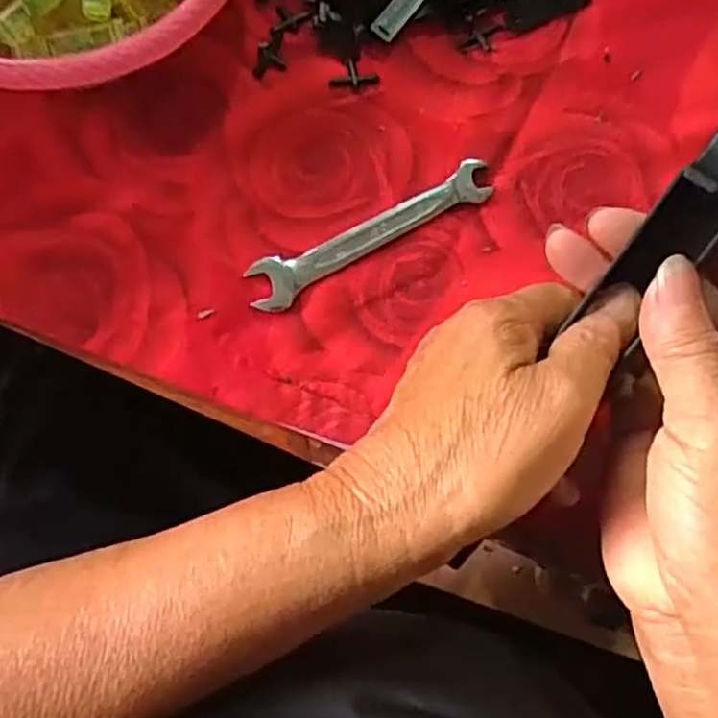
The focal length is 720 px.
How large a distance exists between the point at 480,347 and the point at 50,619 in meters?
0.15

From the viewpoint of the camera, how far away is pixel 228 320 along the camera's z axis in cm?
30.1

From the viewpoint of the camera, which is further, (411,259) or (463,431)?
(411,259)

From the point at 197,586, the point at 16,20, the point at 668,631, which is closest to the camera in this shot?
the point at 197,586

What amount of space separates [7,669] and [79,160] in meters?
0.20

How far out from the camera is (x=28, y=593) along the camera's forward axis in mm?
206

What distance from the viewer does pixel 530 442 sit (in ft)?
0.69

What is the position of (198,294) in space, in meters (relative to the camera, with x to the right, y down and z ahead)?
(-0.067, -0.027, 0.301)

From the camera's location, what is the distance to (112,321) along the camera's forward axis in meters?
0.29

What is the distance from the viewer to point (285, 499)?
215 mm

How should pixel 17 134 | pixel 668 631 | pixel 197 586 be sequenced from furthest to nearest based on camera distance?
pixel 17 134
pixel 668 631
pixel 197 586

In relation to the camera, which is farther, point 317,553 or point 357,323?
point 357,323

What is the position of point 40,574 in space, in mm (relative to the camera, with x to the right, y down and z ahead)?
(-94, 64, 210)

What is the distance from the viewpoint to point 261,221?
31.0 cm

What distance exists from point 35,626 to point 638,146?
0.31 meters

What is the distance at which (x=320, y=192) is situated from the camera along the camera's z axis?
1.032 ft

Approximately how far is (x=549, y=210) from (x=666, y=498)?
0.511ft

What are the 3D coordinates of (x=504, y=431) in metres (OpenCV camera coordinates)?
(0.043, 0.022, 0.213)

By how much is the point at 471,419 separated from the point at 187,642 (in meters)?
0.10

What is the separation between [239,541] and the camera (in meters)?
0.21

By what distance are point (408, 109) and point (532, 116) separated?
0.06m

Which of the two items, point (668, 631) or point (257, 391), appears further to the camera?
point (257, 391)

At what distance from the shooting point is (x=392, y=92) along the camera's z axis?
32.0 centimetres
